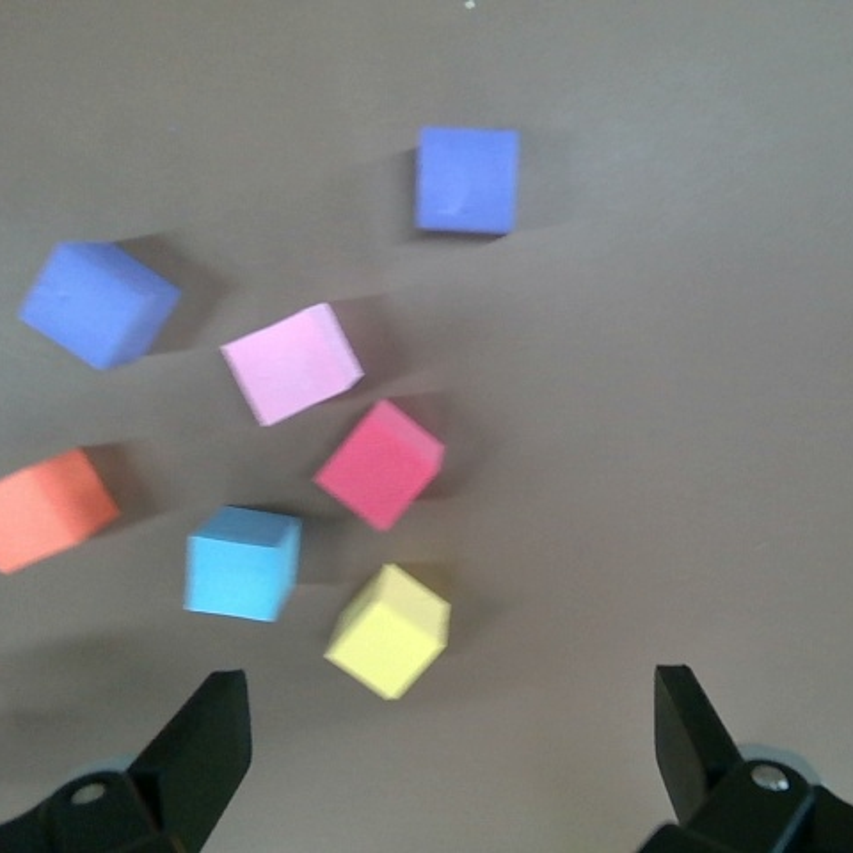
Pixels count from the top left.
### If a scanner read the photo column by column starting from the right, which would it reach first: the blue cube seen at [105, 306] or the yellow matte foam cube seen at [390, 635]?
the yellow matte foam cube

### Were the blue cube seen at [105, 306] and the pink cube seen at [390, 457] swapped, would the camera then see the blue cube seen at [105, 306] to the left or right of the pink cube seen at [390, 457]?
right

